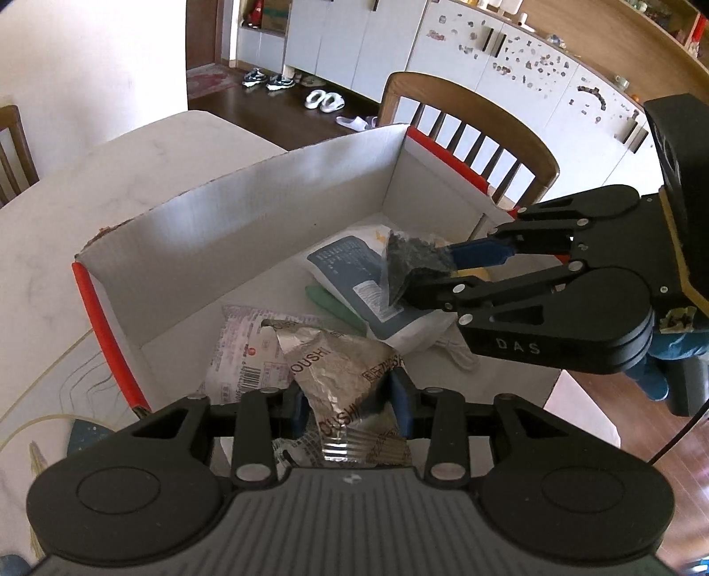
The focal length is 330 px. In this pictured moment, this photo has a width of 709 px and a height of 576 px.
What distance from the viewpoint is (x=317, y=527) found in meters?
0.045

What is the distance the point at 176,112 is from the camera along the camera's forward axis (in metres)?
0.957

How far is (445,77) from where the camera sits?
1.431 metres

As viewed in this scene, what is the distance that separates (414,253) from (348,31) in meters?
2.069

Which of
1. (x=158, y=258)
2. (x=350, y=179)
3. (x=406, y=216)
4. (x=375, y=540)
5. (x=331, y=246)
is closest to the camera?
(x=375, y=540)

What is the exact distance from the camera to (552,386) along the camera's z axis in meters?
0.143

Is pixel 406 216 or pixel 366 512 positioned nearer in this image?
pixel 366 512

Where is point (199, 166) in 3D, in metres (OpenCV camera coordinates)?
(-0.177, -0.153, 0.341)

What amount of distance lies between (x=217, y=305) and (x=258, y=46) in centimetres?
269.3

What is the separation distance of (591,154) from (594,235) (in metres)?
1.628

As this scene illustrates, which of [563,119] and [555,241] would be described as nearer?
[555,241]

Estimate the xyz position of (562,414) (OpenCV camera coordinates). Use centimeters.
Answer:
(20.2, 11.2, 25.7)

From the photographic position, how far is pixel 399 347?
203 millimetres

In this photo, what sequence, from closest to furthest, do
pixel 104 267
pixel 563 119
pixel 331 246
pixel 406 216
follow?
1. pixel 104 267
2. pixel 331 246
3. pixel 406 216
4. pixel 563 119

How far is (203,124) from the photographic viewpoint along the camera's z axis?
39.5 cm

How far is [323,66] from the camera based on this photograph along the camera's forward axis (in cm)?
182.1

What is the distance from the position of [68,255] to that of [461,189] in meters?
0.378

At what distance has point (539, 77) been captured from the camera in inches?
44.42

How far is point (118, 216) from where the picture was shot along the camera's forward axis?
280 millimetres

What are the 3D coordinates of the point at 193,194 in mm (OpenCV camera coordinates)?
(-90, -59, 169)

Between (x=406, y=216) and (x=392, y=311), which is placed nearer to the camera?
(x=392, y=311)

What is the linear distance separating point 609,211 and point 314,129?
1943mm

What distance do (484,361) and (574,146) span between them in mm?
1576
